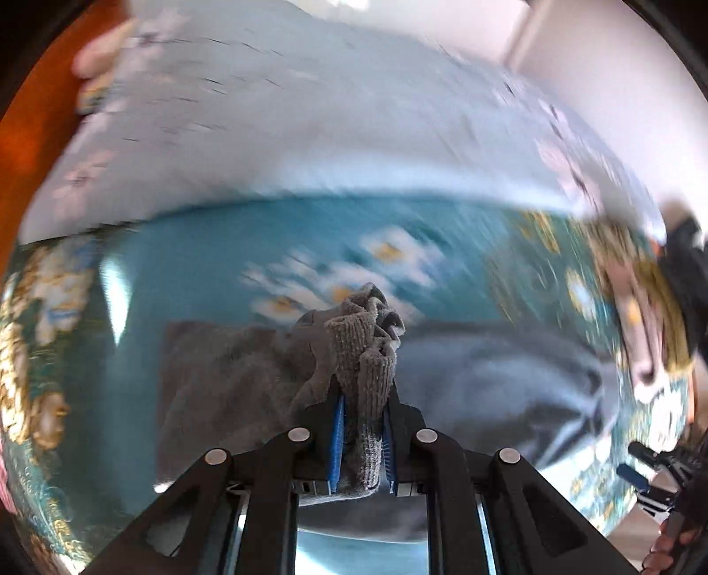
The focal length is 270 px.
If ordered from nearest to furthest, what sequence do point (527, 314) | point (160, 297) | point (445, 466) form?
point (445, 466) < point (160, 297) < point (527, 314)

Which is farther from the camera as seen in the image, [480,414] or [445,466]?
[480,414]

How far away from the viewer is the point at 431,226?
35.3 centimetres

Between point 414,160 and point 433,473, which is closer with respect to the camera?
point 433,473

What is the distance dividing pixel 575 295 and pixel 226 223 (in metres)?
0.56

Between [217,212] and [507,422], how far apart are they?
0.43 metres

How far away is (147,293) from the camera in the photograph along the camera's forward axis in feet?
0.80

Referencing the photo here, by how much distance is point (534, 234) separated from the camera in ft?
1.33

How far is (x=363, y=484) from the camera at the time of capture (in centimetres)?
10.0

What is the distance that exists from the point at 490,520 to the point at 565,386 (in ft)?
1.21

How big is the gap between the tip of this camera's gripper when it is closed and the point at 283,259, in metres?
0.20

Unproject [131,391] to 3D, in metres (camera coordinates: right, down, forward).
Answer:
(-0.232, 0.086, 0.199)

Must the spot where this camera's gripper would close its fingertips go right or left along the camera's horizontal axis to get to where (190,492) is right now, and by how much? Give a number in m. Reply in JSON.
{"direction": "left", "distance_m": 0.043}

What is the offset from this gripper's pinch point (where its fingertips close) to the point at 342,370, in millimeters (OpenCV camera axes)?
(-5, -10, -22)

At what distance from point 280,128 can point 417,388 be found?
36.9cm

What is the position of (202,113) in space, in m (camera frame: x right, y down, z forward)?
(-0.230, -0.293, 0.281)

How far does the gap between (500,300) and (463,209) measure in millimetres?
157

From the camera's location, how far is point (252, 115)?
0.30 meters

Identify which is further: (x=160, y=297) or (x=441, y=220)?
(x=441, y=220)

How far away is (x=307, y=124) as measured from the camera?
31.7 centimetres

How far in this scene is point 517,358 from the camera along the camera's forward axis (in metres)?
0.29

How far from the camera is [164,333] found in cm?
23.2

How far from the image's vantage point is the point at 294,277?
0.28 m

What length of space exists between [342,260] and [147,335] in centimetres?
23.6

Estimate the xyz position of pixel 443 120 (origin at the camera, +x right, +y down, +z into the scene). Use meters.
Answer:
(0.165, -0.354, 0.408)

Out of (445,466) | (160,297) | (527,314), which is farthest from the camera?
(527,314)

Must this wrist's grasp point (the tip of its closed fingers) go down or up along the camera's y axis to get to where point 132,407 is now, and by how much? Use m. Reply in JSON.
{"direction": "down", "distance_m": 0.067}
